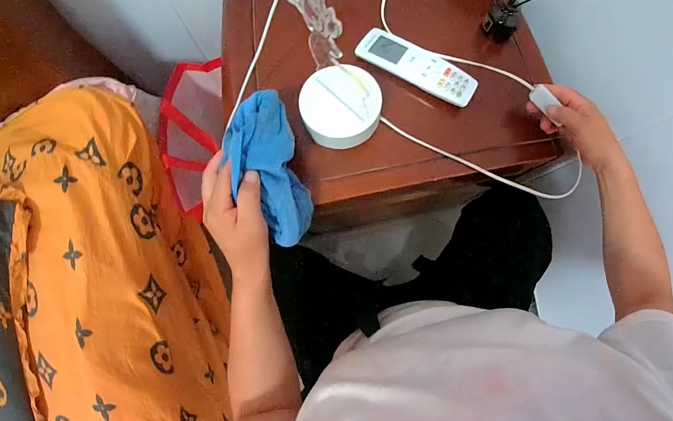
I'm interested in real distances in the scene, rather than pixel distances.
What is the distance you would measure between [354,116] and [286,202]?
0.125 m

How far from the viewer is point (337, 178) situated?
420 mm

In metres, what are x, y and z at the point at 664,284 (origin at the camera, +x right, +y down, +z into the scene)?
(0.373, 0.088, 0.249)

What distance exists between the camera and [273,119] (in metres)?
0.353

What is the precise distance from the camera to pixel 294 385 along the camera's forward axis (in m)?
0.393

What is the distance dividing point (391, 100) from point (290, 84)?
0.133 metres

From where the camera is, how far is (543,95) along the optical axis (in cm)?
35.9

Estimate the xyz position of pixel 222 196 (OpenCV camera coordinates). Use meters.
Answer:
(-0.115, -0.014, 0.330)

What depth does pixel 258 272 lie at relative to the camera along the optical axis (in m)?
0.335

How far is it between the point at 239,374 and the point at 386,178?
0.292 metres

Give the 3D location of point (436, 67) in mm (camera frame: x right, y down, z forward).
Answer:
(124, -187, 402)

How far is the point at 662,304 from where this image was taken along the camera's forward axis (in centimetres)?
24.4

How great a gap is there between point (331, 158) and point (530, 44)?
36.4 centimetres

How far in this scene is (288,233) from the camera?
0.347 meters

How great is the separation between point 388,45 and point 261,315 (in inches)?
14.50

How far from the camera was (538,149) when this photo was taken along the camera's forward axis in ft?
1.416

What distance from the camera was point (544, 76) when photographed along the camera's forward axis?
41.8 centimetres
